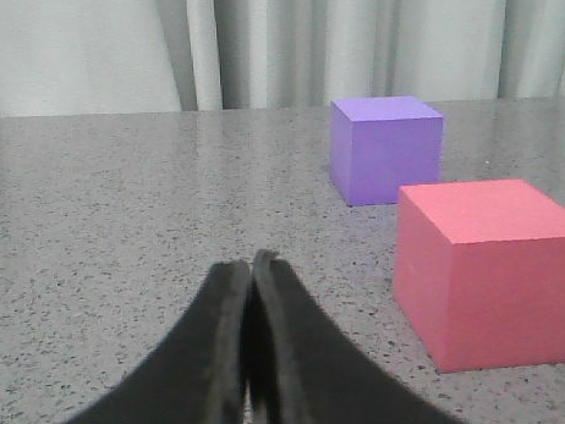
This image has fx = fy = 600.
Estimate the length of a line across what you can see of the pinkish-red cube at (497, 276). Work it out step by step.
Physical size ≈ 8.3 cm
Opposite edges: (497, 180), (497, 367)
Apparent size = 367 − 180 = 187 px
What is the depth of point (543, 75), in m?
0.672
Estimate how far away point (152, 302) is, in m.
0.299
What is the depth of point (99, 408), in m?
0.067
